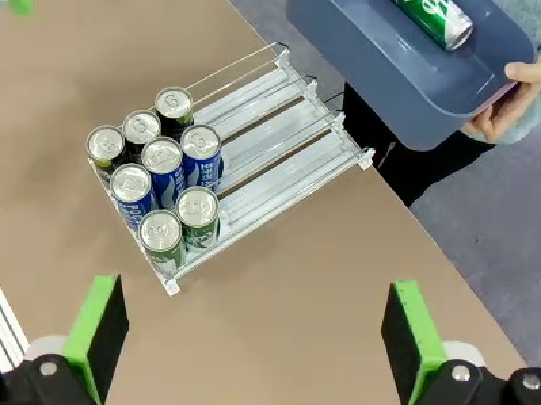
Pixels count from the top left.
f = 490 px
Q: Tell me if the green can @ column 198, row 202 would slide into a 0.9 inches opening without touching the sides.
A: No.
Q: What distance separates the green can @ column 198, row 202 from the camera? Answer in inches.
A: 23.0 inches.
